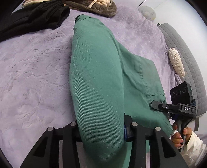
### Between the green garment at (98, 80) and point (159, 52), what's closest to the camera? Answer in a sentence.
Of point (159, 52) and the green garment at (98, 80), the one nearer the lens is the green garment at (98, 80).

### Camera-to-point (66, 101) range? A rough figure will do. Tell me briefly.
The range from the camera to point (66, 101) is 0.16 m.

### Compare the depth of point (114, 88) and point (146, 50). Which is farther? Answer in a sentence.
Of point (114, 88) and point (146, 50), the one sitting further away is point (146, 50).

### Need to know the nearer one: point (69, 96) or point (54, 123). Answer in a sentence.
Weighing point (69, 96) against point (54, 123) for camera distance, the nearer is point (54, 123).

### What's the distance to point (95, 50) from the camera position? A rough figure will do. Tell me briefly.
Point (95, 50) lies at roughly 0.12 m from the camera.

### Say how far the green garment at (98, 80) is from point (54, 123). A rough figure will do. Answer in a sentence.
Taking depth into account, the green garment at (98, 80) and point (54, 123) are 0.13 m apart.

